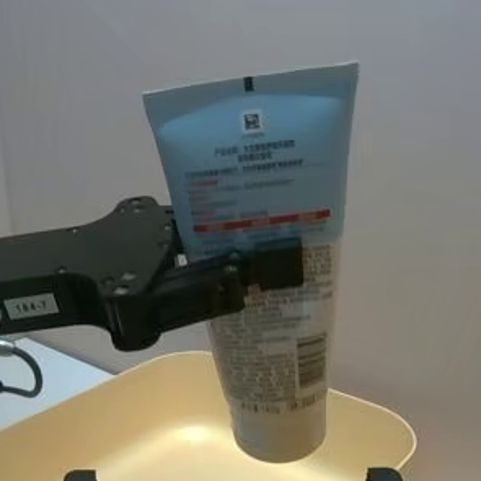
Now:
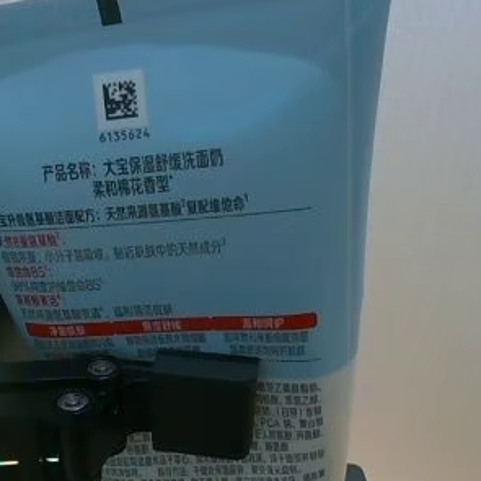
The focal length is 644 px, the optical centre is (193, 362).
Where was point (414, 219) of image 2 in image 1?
out of view
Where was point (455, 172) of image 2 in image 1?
out of view
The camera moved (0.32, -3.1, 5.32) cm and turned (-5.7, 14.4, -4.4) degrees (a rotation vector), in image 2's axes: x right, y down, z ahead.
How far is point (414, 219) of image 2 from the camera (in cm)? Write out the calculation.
Same point in image 1: out of view, so can't triangulate
Estimated depth ≈ 36.6 cm
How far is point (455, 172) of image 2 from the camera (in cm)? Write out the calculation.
Same point in image 1: out of view, so can't triangulate
Estimated depth ≈ 34.6 cm
